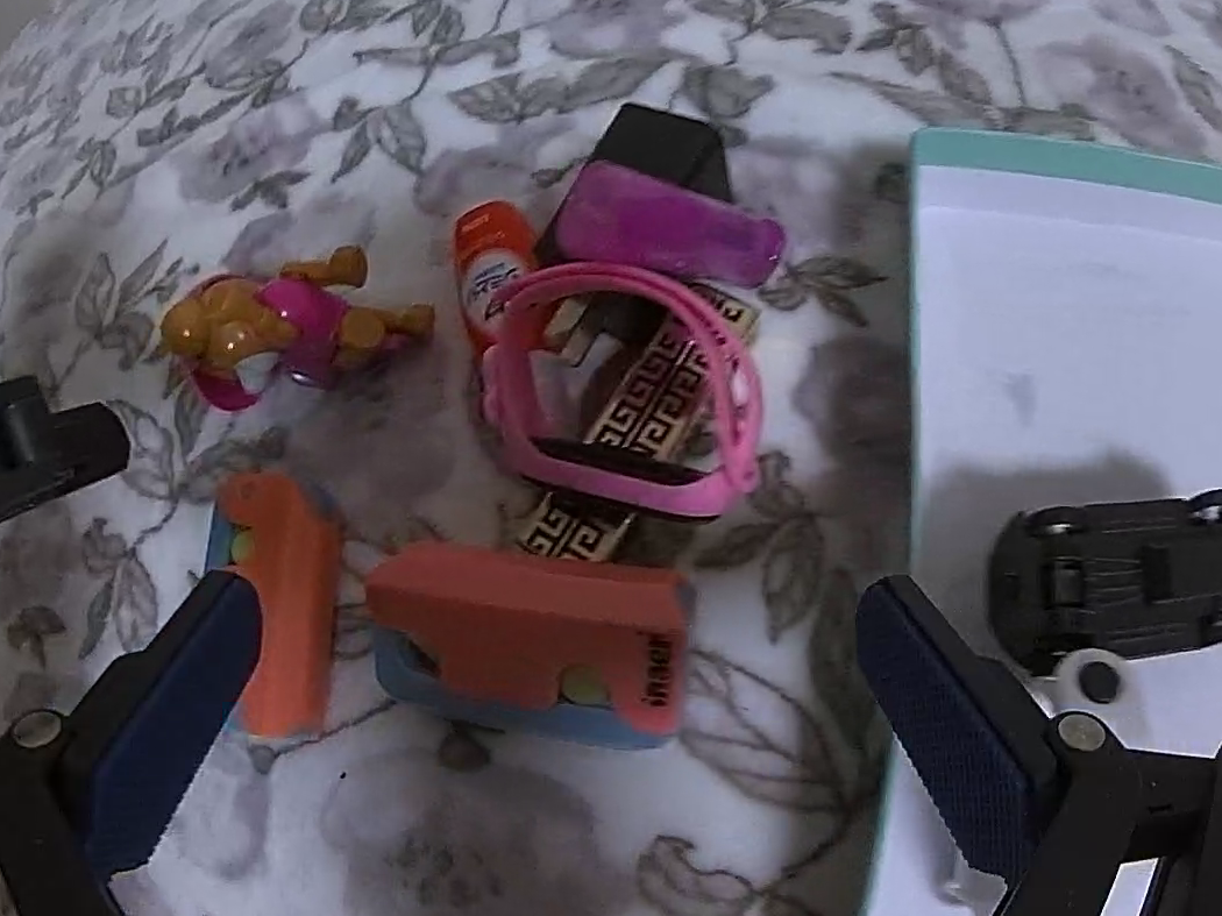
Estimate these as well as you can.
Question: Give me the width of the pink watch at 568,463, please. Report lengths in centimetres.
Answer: 6.0

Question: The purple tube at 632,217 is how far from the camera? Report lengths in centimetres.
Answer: 13.8

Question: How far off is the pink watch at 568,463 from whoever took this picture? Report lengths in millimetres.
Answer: 146

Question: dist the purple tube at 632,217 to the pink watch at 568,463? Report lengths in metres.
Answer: 0.051

